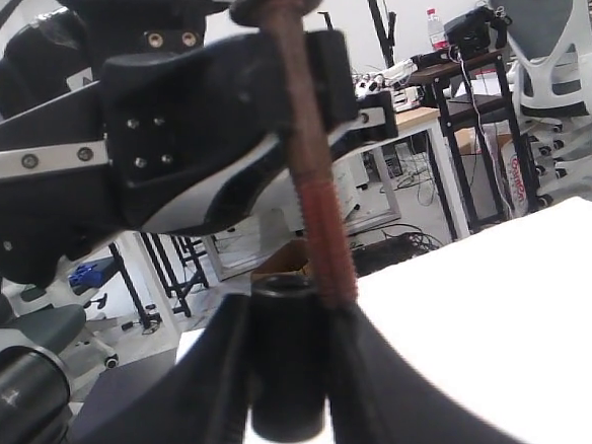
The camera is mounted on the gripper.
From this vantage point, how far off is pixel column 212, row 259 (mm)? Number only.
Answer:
3040
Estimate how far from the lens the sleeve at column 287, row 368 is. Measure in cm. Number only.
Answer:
10.5
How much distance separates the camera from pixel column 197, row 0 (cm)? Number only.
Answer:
20.3
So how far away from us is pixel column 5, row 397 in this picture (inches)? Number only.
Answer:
14.7
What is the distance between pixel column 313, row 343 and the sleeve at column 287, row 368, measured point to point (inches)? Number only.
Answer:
0.3
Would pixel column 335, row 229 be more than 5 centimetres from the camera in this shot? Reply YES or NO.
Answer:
YES.
